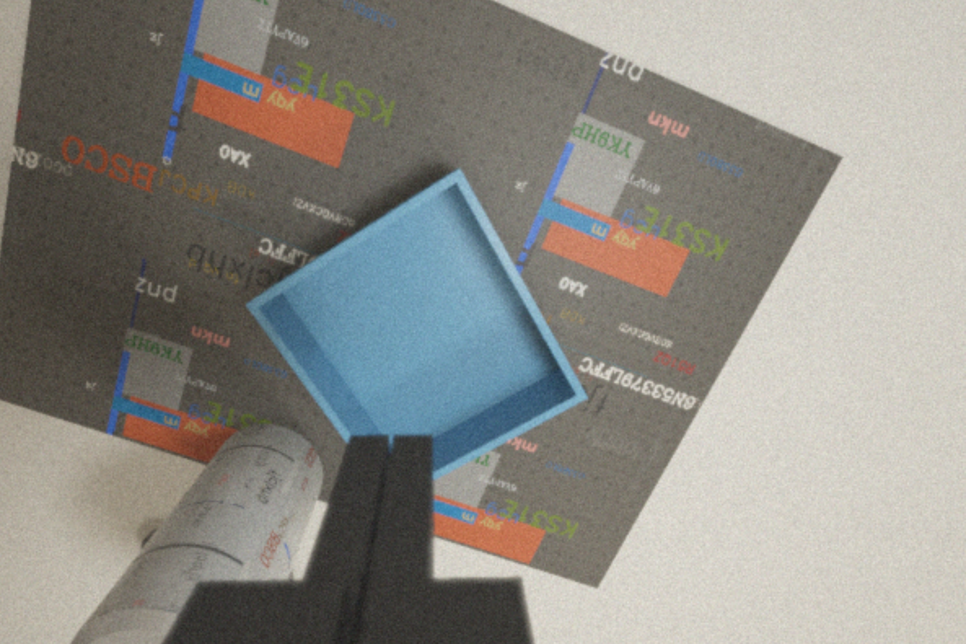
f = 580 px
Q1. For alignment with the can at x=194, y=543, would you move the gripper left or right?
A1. left

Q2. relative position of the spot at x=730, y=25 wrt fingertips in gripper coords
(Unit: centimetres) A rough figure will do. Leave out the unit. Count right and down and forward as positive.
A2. [13, -11, 16]

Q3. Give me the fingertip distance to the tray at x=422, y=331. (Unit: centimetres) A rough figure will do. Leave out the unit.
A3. 16

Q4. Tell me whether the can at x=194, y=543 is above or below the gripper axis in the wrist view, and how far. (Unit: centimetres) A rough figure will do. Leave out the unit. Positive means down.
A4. 6

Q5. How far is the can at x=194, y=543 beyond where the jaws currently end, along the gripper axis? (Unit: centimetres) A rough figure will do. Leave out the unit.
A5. 6

